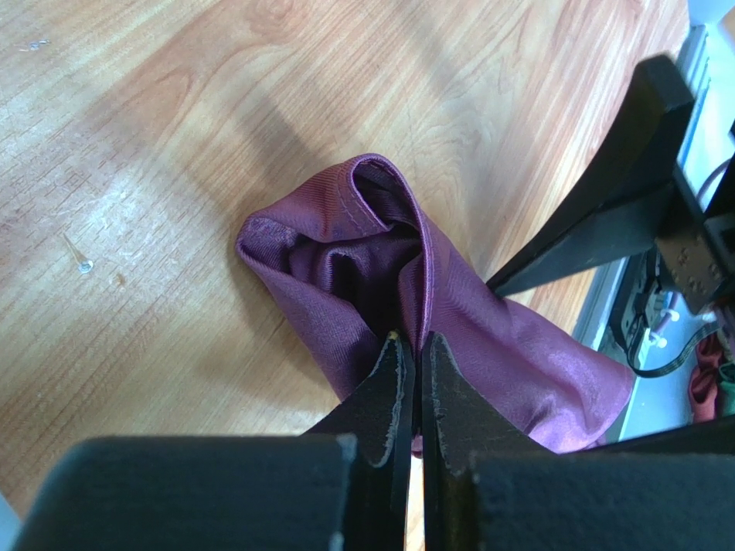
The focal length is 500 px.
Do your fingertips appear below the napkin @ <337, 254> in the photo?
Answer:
Yep
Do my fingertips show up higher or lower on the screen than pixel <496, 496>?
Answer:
Higher
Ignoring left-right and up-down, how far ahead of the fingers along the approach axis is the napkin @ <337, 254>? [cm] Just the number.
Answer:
2.3
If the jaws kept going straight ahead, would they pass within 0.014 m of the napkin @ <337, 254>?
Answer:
Nope
